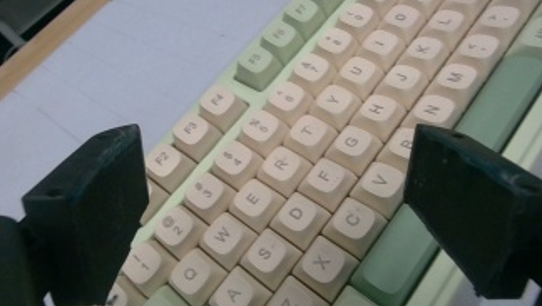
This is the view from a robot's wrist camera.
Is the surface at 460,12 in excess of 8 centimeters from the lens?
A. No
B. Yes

B

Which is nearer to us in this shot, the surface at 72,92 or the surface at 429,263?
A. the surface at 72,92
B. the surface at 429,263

B

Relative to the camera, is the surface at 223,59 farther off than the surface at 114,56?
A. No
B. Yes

A

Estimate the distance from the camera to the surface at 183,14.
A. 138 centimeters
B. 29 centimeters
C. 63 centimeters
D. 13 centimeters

B

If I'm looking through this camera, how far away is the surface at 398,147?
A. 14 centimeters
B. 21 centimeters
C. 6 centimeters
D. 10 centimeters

A

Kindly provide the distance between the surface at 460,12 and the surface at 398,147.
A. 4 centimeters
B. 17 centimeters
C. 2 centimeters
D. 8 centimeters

D

